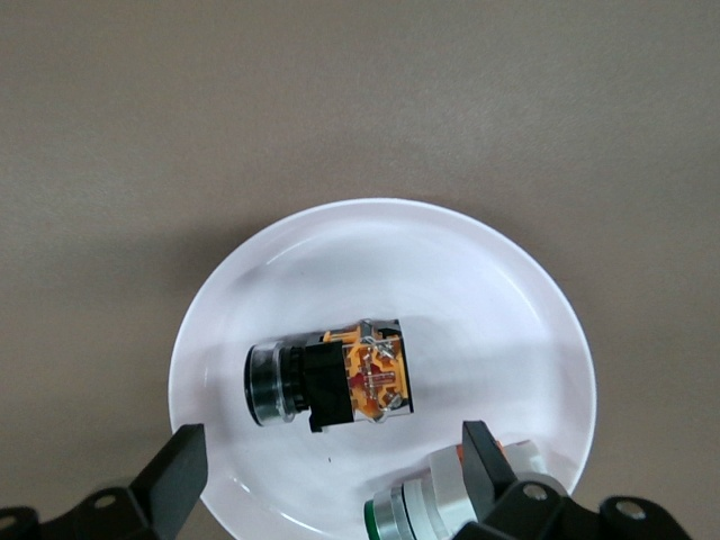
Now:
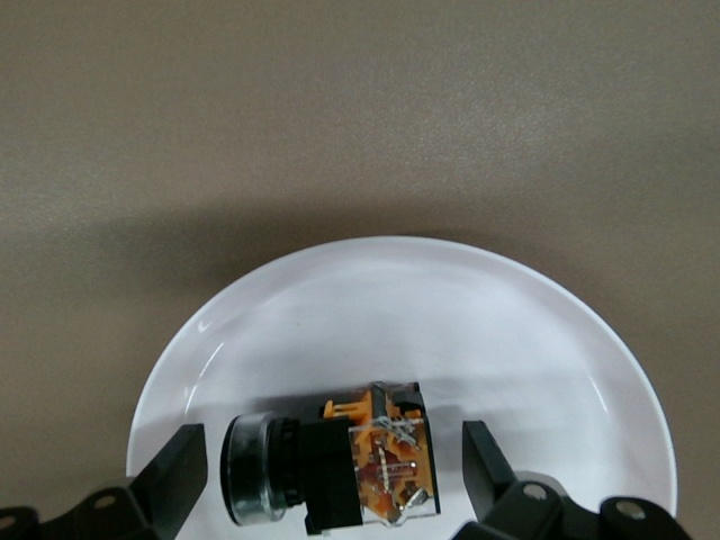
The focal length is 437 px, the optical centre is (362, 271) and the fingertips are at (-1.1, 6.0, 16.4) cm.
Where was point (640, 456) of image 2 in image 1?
[571, 373]
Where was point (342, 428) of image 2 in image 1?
[337, 348]
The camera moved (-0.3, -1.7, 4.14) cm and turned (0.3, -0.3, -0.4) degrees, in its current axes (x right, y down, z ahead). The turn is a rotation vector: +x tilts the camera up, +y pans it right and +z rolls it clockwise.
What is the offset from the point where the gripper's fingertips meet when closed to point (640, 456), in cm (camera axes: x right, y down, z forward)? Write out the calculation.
Match in image 1: (571, 373)
Lens distortion: small
Corrected for the turn = (571, 373) rotated by (-0.3, 0.3, 0.4) degrees = (573, 377)
Disparity in y = 377 - 456 = -79 px
Pixels from centre = 377 - 271 = 106 px
Depth = (focal length · move down - pixels from centre · move ahead) / disparity = (437 · (-1.7) - 106 · 4.14) / (-79) = (-742.9 - 438.84) / (-79) = -1181.74 / (-79) = 15.0 cm
Right of the camera ≈ 9.7 cm
Down from the camera ≈ 6.4 cm
Offset = (right, down, depth) - fingertips = (9.7, 6.4, 15.0) - (-1.1, 6.0, 16.4) = (10.8, 0.4, -1.4) cm
Between the fingers? no
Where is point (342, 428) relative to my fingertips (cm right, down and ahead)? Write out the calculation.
Match in image 1: (337, 348)
Lens distortion: small
Corrected for the turn = (337, 348) rotated by (-0.3, 0.3, 0.4) degrees = (339, 350)
Disparity in y = 350 - 428 = -78 px
Pixels from centre = 350 - 271 = 79 px
Depth = (focal length · move down - pixels from centre · move ahead) / disparity = (437 · (-1.7) - 79 · 4.14) / (-78) = (-742.9 - 327.06) / (-78) = -1069.96 / (-78) = 13.7 cm
Right of the camera = (x - centre x) · depth / focal length = (342 - 362) · 13.7 / 437 = -0.6 cm
Down from the camera = (y - centre y) · depth / focal length = (428 - 271) · 13.7 / 437 = 4.9 cm
Offset = (right, down, depth) - fingertips = (-0.6, 4.9, 13.7) - (-1.1, 6.0, 16.4) = (0.5, -1.1, -2.7) cm
Between the fingers? maybe
